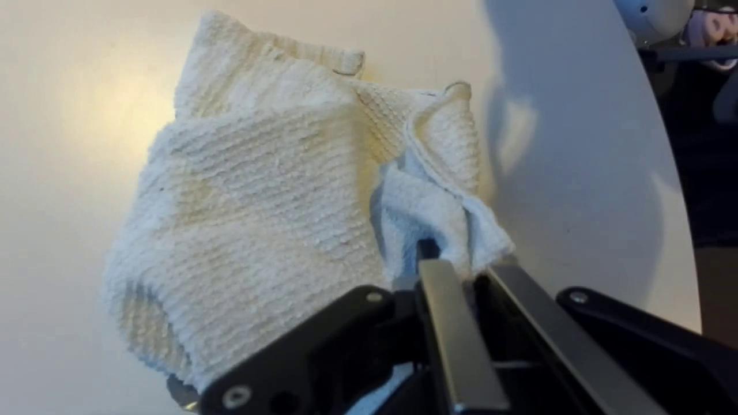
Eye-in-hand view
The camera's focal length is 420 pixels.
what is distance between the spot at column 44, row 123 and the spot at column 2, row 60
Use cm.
3.0

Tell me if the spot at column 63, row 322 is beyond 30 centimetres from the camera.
no

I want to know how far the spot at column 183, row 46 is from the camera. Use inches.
8.2

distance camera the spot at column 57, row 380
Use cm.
18.1

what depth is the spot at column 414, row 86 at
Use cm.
26.5

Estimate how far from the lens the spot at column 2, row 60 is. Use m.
0.180

